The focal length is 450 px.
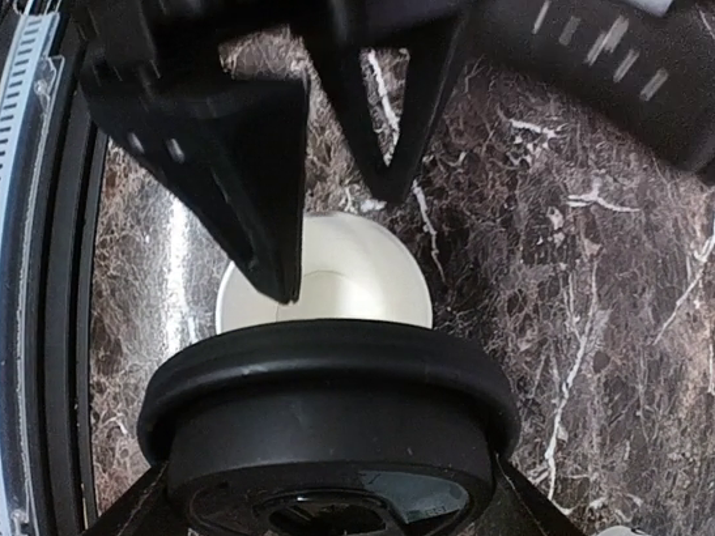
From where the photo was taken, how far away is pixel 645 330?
11.86 inches

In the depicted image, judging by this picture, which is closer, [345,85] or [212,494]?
[212,494]

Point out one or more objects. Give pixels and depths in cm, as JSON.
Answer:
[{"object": "black lid", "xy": [328, 390], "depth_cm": 6.7}]

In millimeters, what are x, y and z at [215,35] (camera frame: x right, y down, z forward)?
(-29, -48, 80)

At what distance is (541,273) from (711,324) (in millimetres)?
187

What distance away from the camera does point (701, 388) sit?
301 millimetres

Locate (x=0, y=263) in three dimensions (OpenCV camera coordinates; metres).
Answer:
(-0.272, -0.002, 0.266)

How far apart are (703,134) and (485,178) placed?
0.259m

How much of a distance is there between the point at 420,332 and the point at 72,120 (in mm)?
338

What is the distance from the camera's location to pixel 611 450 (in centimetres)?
28.9

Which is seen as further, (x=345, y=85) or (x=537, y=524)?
(x=345, y=85)

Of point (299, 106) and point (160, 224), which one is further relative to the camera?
point (160, 224)

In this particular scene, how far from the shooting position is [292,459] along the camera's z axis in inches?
2.44

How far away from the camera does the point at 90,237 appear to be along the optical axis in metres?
0.278

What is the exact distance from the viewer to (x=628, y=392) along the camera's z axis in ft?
0.968

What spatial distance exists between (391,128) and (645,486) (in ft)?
1.151

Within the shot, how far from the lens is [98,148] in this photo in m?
0.285

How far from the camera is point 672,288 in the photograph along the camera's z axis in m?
0.307
